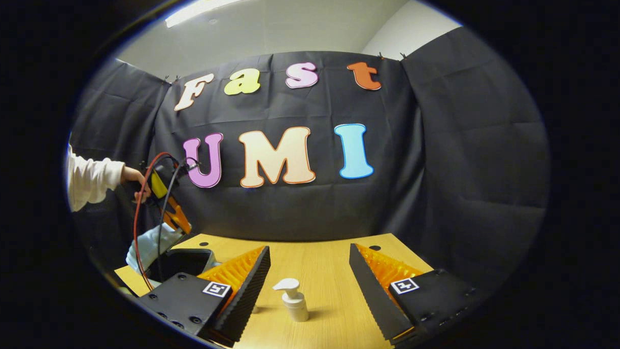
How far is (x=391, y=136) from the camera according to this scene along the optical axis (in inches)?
31.20

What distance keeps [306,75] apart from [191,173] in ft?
3.08

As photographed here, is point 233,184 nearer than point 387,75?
Yes

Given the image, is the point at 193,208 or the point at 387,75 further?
the point at 387,75

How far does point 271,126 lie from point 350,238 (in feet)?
2.54

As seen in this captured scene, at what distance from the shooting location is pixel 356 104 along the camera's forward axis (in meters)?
0.83

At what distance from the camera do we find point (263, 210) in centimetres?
74.5

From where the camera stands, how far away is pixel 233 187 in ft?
2.41

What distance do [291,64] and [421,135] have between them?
0.97 metres

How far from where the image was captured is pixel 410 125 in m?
0.82

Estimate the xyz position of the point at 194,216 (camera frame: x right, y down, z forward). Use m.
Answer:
(-0.669, 0.274, 0.734)

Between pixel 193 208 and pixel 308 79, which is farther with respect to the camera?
pixel 308 79

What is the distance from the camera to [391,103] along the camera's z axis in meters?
0.83

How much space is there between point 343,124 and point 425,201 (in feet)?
2.28

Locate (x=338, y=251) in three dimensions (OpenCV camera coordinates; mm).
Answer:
(129, 392, 649)

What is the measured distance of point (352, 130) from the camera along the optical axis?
793mm

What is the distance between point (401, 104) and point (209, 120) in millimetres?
1155

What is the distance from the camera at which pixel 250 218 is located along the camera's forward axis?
2.450 ft

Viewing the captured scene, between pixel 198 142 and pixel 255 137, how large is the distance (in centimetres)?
34.1

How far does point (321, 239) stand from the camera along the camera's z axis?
76.9 cm

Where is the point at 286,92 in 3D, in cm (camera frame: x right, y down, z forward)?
(-13.2, -53.8, 81.9)
